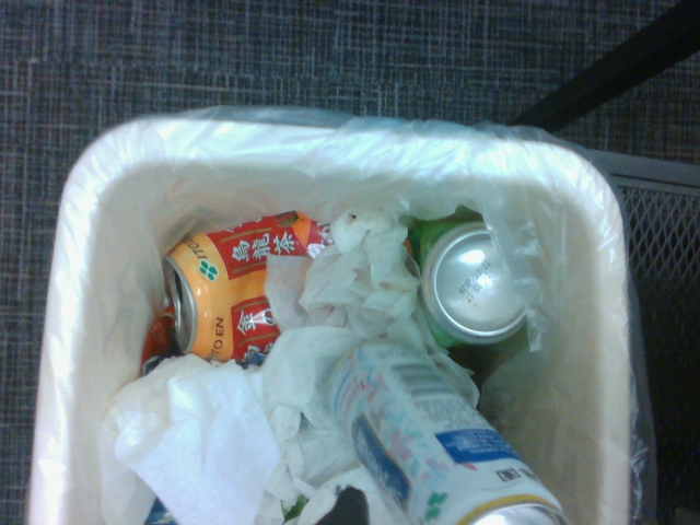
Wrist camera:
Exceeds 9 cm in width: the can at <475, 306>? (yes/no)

No

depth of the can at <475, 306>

30.9 cm

